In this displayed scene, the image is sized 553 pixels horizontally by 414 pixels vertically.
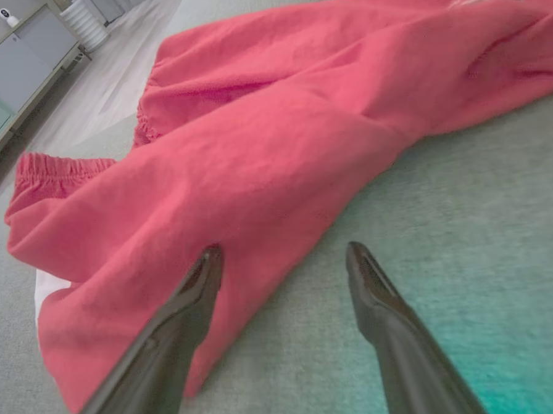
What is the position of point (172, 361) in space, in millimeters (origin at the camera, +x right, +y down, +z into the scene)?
(-24, 36, 68)

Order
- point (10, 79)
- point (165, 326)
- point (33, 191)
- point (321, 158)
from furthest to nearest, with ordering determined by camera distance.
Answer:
1. point (10, 79)
2. point (33, 191)
3. point (321, 158)
4. point (165, 326)

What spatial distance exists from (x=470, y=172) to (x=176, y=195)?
107mm

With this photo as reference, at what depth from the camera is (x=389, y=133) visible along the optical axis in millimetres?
103

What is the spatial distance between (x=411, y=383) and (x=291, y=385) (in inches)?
2.04

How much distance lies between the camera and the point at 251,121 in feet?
0.34

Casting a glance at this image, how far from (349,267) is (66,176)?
0.17 metres

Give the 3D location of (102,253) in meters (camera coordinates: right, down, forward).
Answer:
(-0.074, 0.020, 0.128)

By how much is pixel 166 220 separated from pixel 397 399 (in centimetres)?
8.2

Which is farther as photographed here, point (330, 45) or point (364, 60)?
point (330, 45)

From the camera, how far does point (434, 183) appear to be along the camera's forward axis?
0.12 m

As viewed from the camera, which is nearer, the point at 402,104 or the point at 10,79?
the point at 402,104

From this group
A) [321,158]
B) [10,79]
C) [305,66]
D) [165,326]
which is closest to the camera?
[165,326]

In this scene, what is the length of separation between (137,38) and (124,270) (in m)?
2.79

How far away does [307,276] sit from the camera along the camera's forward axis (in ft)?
0.39

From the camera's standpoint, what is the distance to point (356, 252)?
99 millimetres

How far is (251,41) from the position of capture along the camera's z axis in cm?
17.4

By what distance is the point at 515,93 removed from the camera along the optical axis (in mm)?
116

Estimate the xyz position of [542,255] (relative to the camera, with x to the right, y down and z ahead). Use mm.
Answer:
(81, 15, 88)

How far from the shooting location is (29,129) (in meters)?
2.31

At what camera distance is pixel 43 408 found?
0.15 meters

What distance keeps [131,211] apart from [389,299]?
95 millimetres

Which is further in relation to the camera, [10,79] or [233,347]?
[10,79]
